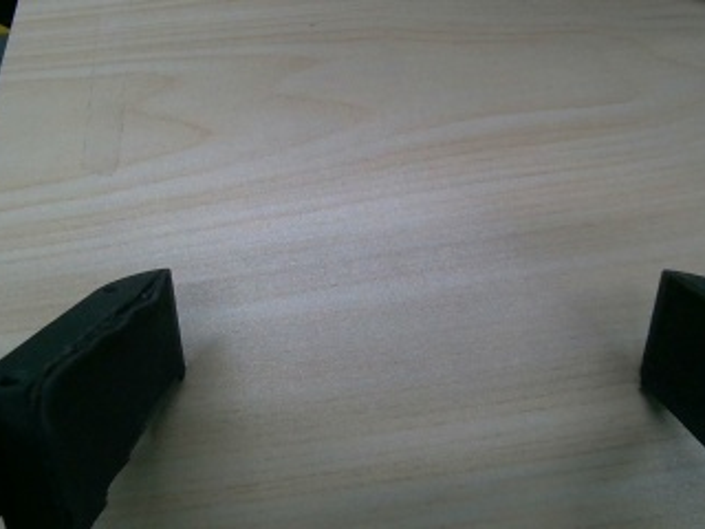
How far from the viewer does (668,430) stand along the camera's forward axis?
0.089 metres

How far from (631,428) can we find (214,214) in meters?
0.100

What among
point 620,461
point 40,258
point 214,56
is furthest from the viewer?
point 214,56

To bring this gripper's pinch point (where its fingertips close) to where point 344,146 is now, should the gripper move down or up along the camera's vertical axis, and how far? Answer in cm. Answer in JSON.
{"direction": "up", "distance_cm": 3.8}

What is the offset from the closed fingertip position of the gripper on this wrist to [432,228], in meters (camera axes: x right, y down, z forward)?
(0.005, -0.016, -0.002)

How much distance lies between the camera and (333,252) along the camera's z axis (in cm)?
11.0

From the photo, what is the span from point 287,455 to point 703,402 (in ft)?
0.233

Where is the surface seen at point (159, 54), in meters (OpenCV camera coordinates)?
(-0.056, -0.061, 0.140)

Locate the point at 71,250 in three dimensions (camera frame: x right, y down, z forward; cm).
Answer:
(-6.5, -0.3, 11.3)

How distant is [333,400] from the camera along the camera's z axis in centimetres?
9.5

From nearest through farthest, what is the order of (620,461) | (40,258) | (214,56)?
(620,461), (40,258), (214,56)

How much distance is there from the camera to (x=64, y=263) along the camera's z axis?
111 millimetres

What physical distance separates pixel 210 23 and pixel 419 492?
140 mm

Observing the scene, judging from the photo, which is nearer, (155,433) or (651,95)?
(155,433)

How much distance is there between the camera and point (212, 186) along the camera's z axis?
4.68 inches

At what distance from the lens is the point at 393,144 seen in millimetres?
122

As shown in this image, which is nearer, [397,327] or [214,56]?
[397,327]

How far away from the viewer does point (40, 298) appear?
0.108m

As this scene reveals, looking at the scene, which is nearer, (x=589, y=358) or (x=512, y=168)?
(x=589, y=358)

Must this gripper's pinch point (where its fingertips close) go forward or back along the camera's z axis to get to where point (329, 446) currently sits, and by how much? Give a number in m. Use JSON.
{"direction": "back", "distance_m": 0.022}

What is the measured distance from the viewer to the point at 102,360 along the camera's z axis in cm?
6.6

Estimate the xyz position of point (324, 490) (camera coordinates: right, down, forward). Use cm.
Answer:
(-0.5, 4.2, 8.8)

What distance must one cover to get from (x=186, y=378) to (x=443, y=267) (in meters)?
0.059

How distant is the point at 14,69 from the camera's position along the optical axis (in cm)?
14.0

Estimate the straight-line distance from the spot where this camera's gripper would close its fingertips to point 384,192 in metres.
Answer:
0.026

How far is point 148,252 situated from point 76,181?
0.099 ft

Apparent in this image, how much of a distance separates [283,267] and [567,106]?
0.086 meters
